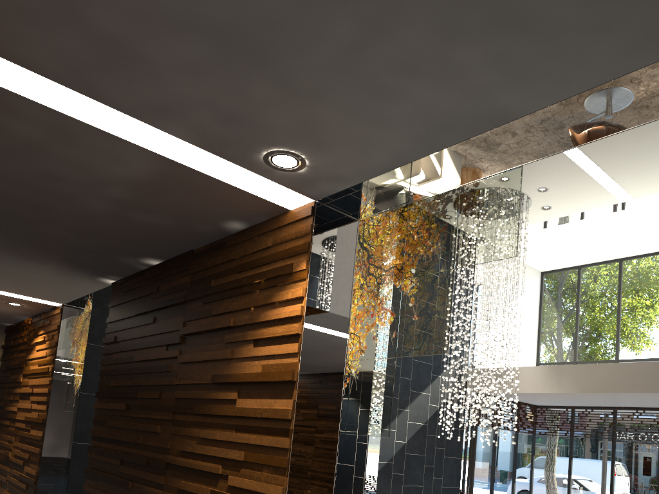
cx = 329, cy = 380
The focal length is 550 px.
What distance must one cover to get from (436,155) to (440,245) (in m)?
1.52

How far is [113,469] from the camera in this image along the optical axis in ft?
14.1

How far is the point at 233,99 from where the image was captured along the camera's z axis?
6.60 ft

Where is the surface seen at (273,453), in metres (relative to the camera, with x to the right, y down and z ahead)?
(-0.28, 0.37, 2.77)

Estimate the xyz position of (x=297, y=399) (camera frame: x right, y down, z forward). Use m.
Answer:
(-0.16, 0.09, 2.71)

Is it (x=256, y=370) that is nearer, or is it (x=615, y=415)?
(x=256, y=370)

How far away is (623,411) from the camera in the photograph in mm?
11193

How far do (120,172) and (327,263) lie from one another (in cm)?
110

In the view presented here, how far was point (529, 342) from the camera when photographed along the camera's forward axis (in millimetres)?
12558

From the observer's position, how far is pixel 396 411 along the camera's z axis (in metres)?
9.59

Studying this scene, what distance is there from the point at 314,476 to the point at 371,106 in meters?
1.68

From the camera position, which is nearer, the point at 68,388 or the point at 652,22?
the point at 652,22

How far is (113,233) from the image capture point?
141 inches

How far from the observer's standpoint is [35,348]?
6.65 meters

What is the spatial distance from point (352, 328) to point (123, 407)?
1.87 meters

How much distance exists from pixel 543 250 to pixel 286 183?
1027cm

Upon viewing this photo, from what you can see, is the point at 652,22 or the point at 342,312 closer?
the point at 652,22

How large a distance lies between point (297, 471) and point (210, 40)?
1808mm

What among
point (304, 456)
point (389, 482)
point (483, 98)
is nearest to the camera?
point (483, 98)

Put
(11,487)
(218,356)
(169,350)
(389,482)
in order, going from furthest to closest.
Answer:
1. (389,482)
2. (11,487)
3. (169,350)
4. (218,356)

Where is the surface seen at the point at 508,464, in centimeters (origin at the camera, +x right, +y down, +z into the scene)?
(384, 180, 1190)

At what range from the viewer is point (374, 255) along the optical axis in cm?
423

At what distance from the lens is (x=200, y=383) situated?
3.44 meters
